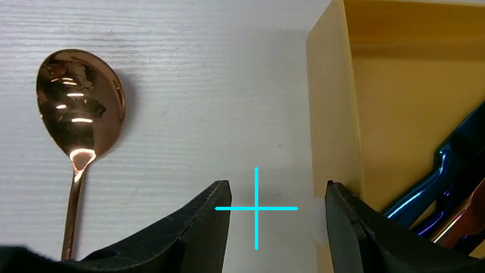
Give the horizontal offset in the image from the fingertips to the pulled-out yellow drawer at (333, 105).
right: 2.6cm
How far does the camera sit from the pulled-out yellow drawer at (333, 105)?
16.5cm
